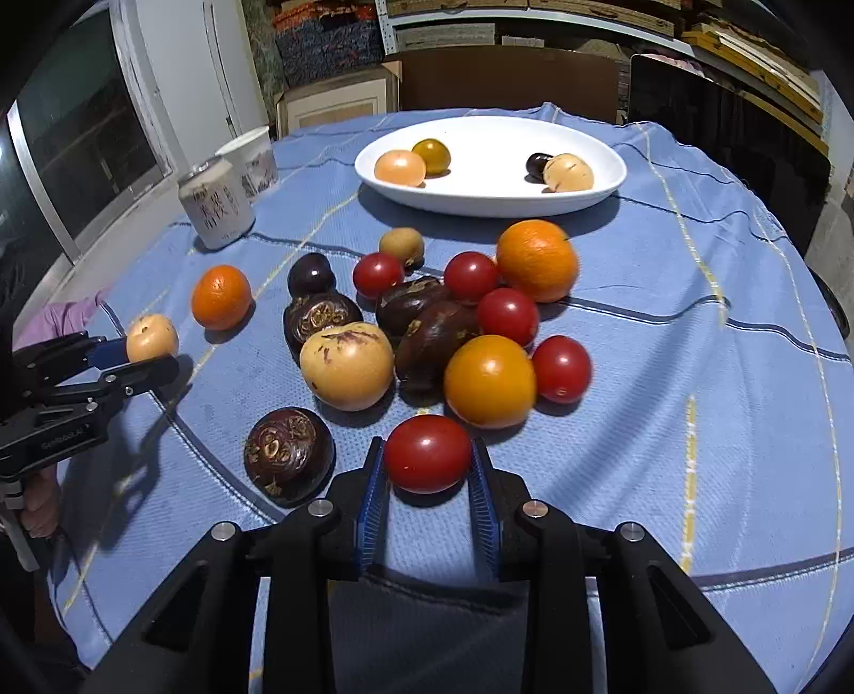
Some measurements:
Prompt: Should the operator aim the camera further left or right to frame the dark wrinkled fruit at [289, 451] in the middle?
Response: left

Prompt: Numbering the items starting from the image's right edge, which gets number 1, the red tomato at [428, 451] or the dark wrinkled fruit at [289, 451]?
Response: the red tomato

